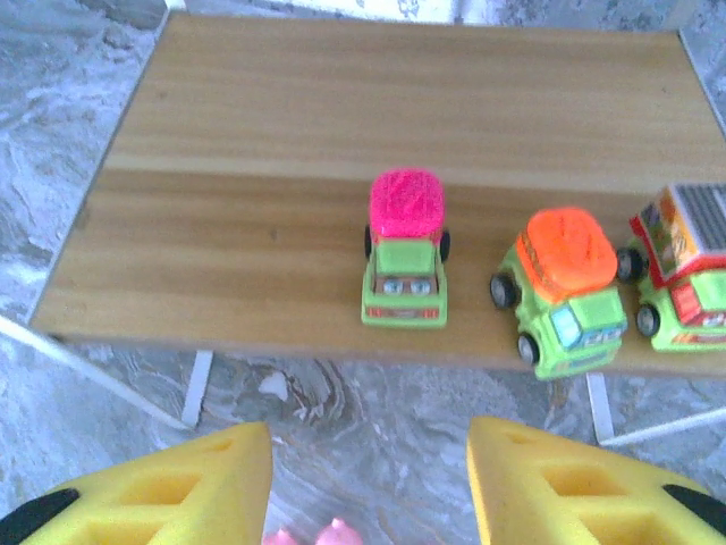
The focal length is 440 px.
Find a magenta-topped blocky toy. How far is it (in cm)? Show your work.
Location: (406, 237)
Edges: (403, 326), (410, 168)
Apparent size = sqrt((410 - 403)^2 + (326 - 168)^2) = 158 px
Actual size ≈ 5.5 cm
Depth = focal length * actual size / apparent size = 440 * 5.5 / 158 = 15.3 cm
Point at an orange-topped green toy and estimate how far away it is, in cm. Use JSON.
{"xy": [556, 273], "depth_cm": 13.4}
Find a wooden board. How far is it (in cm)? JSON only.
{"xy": [218, 237], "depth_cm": 18.1}
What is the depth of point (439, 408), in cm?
30.7
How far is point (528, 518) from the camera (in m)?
0.062
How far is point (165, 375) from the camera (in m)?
0.316
